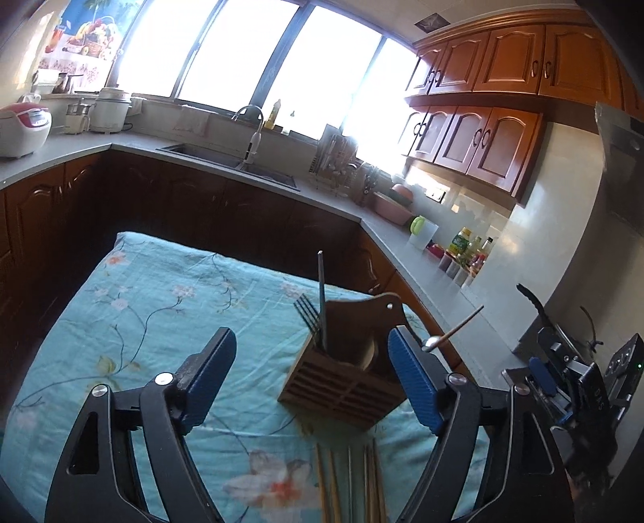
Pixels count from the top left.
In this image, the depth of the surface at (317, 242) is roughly 1315 mm.
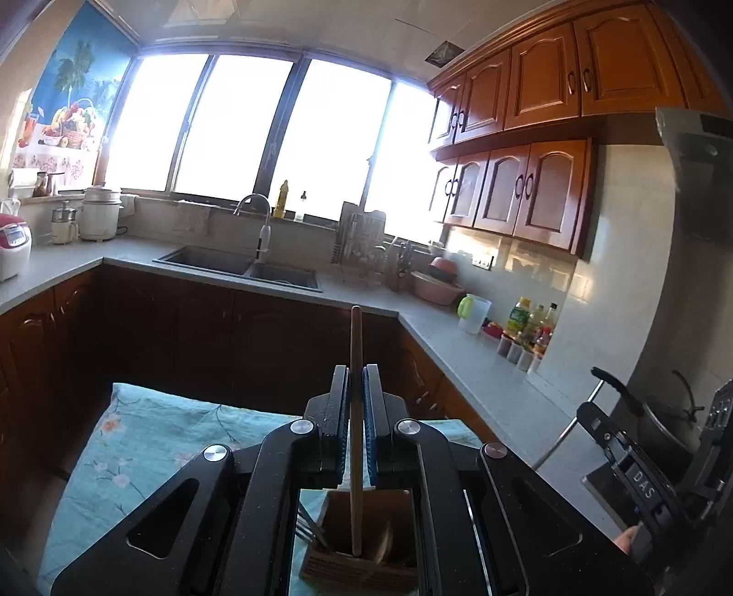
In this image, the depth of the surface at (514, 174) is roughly 967 mm.
